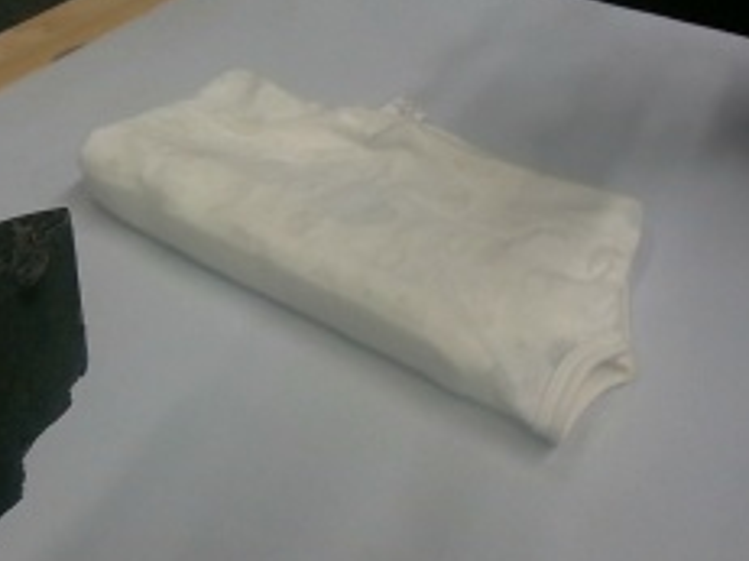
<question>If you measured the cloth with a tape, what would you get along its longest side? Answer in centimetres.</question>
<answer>25.5</answer>
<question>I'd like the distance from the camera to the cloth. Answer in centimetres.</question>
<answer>31.5</answer>
